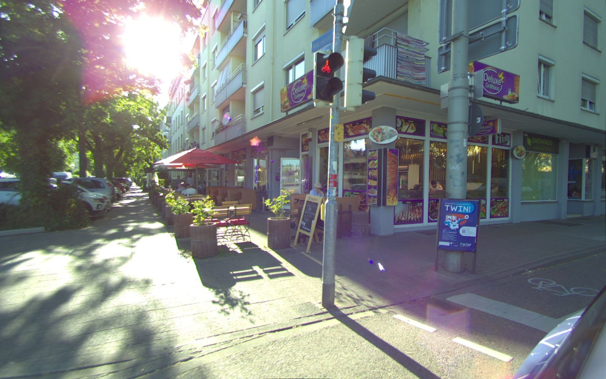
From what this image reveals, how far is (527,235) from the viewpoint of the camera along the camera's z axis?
27.4ft

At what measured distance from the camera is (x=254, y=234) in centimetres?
822

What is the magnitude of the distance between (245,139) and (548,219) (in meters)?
12.6

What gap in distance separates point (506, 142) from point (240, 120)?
14741 millimetres

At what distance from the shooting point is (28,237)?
7.98 meters

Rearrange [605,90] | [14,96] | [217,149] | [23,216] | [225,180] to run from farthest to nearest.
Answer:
[225,180]
[217,149]
[605,90]
[23,216]
[14,96]

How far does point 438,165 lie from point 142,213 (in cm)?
4943

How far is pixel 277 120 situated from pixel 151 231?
4.96 metres

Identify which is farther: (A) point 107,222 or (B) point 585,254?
(A) point 107,222

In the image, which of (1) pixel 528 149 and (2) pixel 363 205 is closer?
(2) pixel 363 205

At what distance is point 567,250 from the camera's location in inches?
267

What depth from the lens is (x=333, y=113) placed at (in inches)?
152

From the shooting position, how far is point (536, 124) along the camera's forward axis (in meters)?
10.3

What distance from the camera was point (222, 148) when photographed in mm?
18909

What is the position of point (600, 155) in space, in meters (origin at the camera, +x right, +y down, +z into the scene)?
(13.32, -1.31, 13.87)

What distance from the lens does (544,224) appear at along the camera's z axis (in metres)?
10.4

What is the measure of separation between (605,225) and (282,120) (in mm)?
11053

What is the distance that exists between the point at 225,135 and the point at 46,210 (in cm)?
1185

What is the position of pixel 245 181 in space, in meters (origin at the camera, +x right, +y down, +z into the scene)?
(-3.12, -0.23, 18.08)

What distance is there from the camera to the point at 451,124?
5.50m

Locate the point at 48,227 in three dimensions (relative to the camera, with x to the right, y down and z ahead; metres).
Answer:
(-7.10, 1.15, 8.87)

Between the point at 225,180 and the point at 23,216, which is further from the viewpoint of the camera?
the point at 225,180

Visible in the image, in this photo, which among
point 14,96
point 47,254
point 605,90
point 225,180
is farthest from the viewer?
point 225,180
